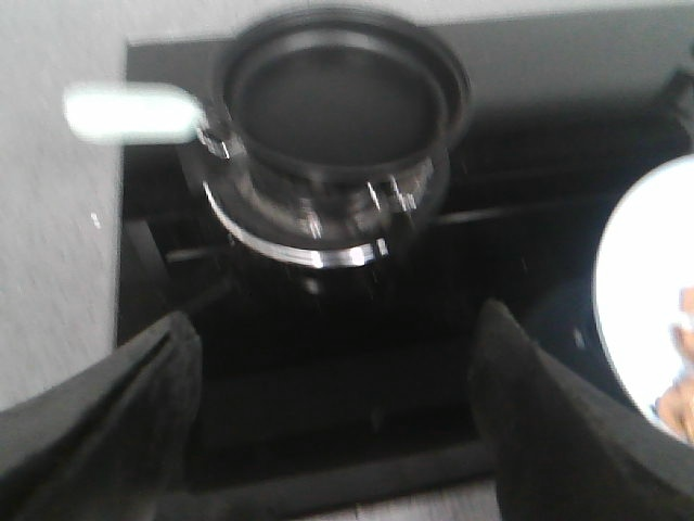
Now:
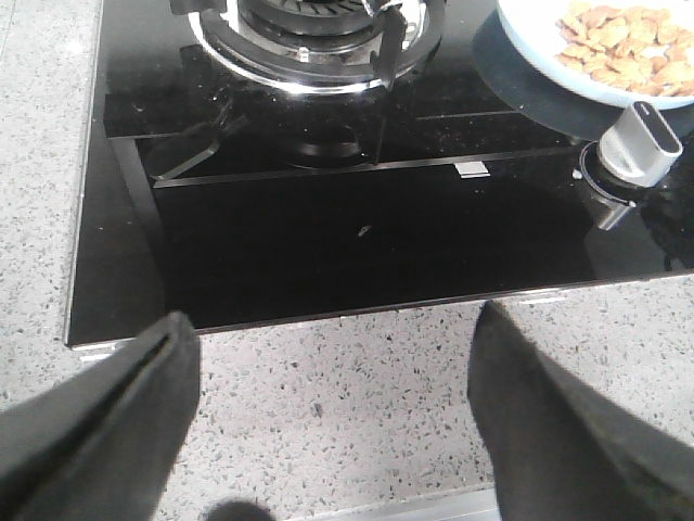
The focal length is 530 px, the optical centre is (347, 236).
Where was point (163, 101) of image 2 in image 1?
[184, 287]
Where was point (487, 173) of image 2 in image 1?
hidden
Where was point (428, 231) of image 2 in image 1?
[441, 424]
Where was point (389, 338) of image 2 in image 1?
out of view
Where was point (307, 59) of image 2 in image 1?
[318, 234]
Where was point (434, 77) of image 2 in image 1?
[439, 239]
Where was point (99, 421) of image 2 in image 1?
on the gripper
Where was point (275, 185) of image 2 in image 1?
[294, 378]
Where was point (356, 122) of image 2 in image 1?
[367, 297]
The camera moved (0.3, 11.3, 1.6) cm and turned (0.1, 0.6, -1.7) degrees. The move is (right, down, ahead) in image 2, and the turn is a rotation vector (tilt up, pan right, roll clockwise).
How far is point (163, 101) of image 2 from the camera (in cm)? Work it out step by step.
Match in image 1: (184, 287)
Lens distortion: small
Corrected for the turn = (184, 287) rotated by (-0.1, -0.6, 1.7) degrees = (176, 283)
Shift in y = 283 - 101 = 182 px
Pixels from centre = 283 - 236 = 47 px
Depth = (focal length * move down - pixels from centre * move ahead) / shift = (530 * 11.3 - 47 * 1.6) / 182 = (5989 - 75.2) / 182 = 5913.8 / 182 = 32.5 cm
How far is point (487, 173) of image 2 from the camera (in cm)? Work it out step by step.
Match in image 1: hidden, so can't triangulate
Estimated depth ~ 32.1 cm
